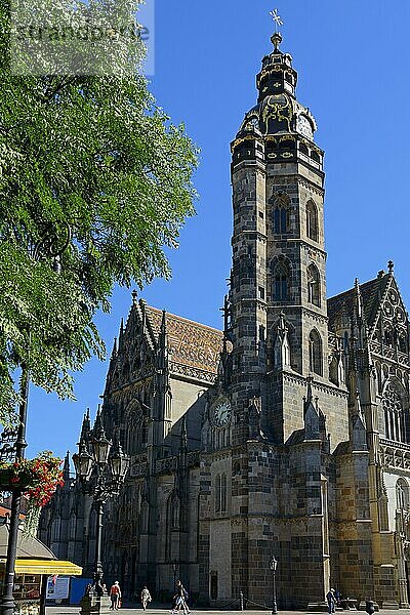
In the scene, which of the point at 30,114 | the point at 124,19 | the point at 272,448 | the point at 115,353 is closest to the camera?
the point at 30,114

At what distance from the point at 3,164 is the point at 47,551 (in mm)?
12920

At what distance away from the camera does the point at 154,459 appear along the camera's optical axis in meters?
50.8

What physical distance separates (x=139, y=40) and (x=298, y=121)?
33687 mm

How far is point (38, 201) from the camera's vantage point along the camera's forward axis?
1252 cm

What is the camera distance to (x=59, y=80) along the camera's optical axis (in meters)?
13.1

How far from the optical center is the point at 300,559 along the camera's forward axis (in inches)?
1435

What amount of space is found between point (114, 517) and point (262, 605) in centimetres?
2134

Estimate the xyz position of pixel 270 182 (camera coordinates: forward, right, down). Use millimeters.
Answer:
(45031, 4001, -7656)

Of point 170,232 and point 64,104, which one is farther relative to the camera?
point 170,232

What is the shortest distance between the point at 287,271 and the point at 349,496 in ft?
43.7

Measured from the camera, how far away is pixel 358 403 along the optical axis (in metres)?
42.9

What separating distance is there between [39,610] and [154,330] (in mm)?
38242

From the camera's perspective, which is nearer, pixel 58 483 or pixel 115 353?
pixel 58 483

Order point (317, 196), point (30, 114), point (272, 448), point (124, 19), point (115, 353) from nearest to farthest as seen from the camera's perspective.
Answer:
point (30, 114), point (124, 19), point (272, 448), point (317, 196), point (115, 353)

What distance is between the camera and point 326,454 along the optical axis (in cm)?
4056

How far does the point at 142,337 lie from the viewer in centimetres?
5697

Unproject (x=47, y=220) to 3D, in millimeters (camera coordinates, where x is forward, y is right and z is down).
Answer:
(12859, -2762, -1520)

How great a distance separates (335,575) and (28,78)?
1329 inches

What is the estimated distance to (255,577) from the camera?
36.2m

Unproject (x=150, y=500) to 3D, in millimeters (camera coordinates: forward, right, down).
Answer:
(49750, -3724, 13122)

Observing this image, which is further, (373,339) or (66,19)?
(373,339)

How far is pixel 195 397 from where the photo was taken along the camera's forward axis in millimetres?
54750
